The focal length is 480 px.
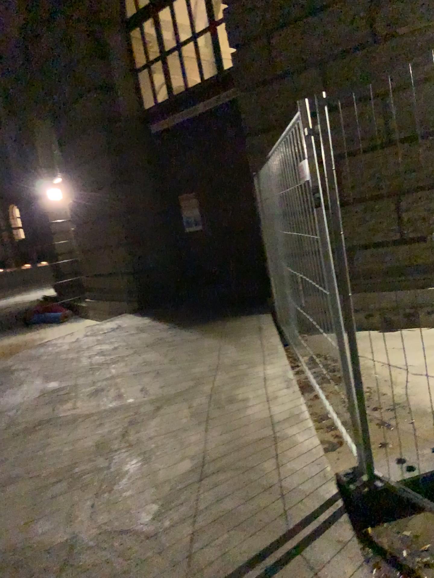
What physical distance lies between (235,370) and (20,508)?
2065mm

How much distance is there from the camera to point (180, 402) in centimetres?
375

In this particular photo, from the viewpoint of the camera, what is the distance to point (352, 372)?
2.31 metres

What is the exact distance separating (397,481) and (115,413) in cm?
225

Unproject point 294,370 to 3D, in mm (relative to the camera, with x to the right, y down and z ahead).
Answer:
(646, 728, 4000)

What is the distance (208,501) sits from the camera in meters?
2.45

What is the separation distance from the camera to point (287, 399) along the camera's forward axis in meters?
3.50

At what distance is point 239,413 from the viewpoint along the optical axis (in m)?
3.39

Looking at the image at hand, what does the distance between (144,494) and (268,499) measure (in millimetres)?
694

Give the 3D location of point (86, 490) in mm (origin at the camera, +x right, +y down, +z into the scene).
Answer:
(-746, 1191, 2766)

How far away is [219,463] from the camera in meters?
2.79

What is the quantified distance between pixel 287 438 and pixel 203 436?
55cm

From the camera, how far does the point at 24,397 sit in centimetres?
452

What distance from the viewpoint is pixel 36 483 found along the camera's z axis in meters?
2.94

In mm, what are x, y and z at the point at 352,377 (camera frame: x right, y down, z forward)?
(655, 453, 2309)

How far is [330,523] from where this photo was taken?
7.07ft
